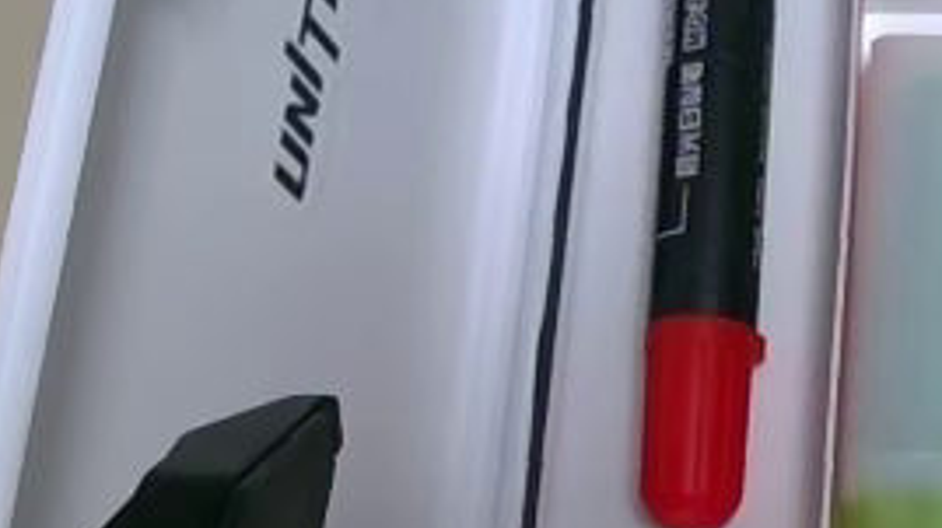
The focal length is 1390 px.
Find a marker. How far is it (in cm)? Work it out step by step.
Position in the image: (709, 344)
Endpoints: (660, 172), (761, 176)
Size in the image = √((761 − 660)² + (176 − 172)²) = 101 px
Actual size ≈ 1.6 cm
Distance from the camera = focal length × actual size / size in the image = 1390 × 1.6 / 101 = 22.0 cm
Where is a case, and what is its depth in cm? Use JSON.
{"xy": [341, 159], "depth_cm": 19.7}
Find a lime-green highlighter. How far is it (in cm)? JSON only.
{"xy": [926, 424], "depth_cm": 21.4}
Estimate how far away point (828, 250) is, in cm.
22.8
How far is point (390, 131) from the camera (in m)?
0.207
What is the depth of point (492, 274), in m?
0.222
